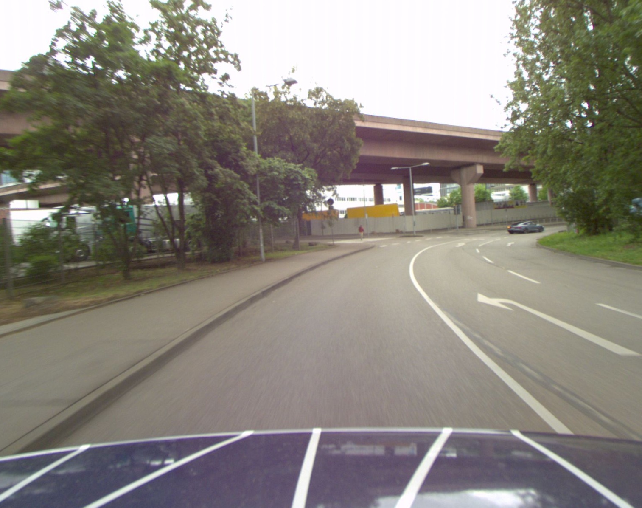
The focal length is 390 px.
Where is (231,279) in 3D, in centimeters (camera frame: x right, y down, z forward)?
(-302, 85, 1305)

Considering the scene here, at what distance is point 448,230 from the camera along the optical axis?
53.3 m

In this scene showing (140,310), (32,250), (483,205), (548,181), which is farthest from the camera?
(483,205)

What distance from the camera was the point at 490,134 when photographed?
54271 mm

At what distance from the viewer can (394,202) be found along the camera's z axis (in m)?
61.2

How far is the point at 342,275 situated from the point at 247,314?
623 centimetres

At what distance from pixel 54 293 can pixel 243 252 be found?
1165 cm

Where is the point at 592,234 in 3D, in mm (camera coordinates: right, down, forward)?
(17236, -1252, 24661)

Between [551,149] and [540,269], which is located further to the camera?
[551,149]

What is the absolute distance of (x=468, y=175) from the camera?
6069cm

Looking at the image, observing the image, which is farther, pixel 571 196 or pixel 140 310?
pixel 571 196

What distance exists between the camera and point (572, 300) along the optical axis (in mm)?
8477

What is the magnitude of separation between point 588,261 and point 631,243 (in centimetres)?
358

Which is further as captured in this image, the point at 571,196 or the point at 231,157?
the point at 571,196

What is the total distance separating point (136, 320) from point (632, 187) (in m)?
18.2

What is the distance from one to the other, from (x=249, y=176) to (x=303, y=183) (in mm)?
4558

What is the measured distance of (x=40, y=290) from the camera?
38.4 feet

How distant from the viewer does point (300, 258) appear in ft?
69.0

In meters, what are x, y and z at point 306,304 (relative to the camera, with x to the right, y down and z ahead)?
(-0.33, 1.14, 8.92)

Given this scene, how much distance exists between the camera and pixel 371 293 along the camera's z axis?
33.0 ft

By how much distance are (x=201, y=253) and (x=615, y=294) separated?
17.7 m

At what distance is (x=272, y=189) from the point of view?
18281 millimetres

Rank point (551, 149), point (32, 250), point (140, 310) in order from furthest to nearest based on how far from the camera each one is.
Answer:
point (551, 149) → point (32, 250) → point (140, 310)
